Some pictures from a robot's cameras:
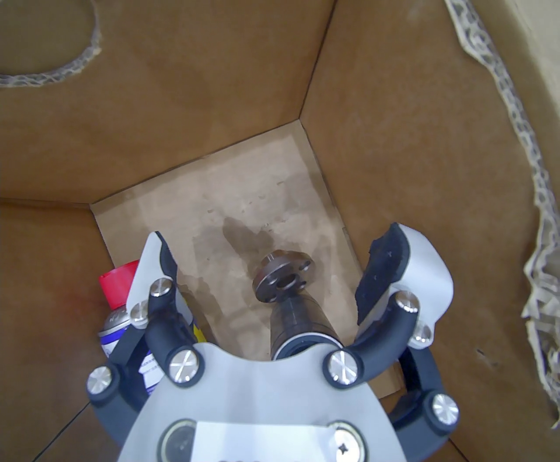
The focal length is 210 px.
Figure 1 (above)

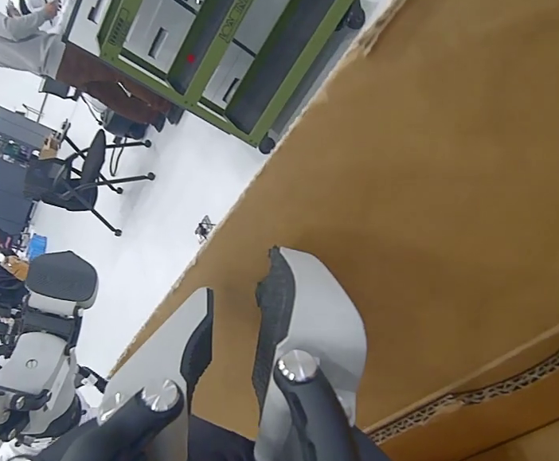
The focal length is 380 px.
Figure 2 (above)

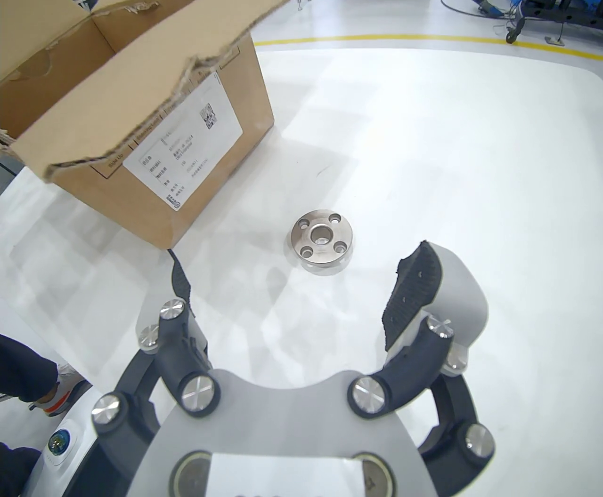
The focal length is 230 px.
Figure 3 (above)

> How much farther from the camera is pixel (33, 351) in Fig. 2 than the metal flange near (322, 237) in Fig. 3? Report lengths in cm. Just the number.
4.0
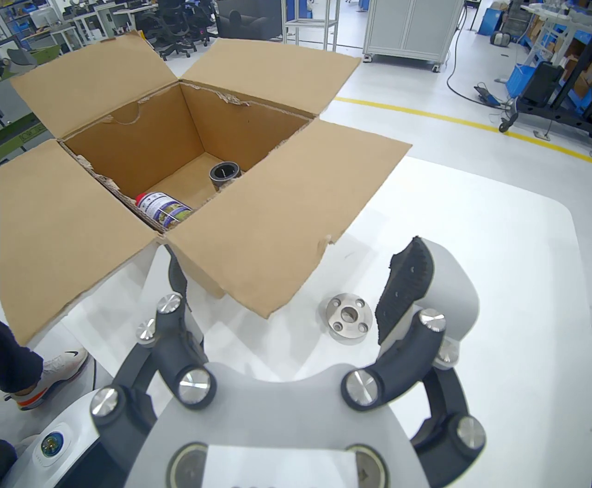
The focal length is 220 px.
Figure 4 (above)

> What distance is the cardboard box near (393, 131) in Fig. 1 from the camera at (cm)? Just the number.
8.7
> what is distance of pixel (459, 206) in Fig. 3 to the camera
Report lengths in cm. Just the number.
21.4
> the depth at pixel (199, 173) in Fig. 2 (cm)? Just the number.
210.4
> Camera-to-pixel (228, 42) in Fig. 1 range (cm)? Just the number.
8.8
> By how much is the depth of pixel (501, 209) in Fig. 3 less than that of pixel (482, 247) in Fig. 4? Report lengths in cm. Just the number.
12.8
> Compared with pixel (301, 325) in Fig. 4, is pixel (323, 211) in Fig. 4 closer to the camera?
Yes
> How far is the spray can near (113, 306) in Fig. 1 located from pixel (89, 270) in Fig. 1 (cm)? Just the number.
4.5
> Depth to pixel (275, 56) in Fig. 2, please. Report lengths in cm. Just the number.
153.8
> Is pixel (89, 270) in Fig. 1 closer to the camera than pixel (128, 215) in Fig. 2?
Yes
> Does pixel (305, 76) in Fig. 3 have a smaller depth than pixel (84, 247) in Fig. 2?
Yes
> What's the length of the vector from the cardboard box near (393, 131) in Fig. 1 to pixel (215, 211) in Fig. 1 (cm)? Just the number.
15.3
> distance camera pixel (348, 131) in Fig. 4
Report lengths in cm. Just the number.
24.8
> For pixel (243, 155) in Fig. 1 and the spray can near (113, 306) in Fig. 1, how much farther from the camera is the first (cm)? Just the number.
3.9
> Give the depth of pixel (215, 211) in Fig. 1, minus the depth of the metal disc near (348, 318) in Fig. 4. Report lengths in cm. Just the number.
-8.7
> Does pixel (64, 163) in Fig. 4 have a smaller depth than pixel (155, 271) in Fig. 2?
Yes
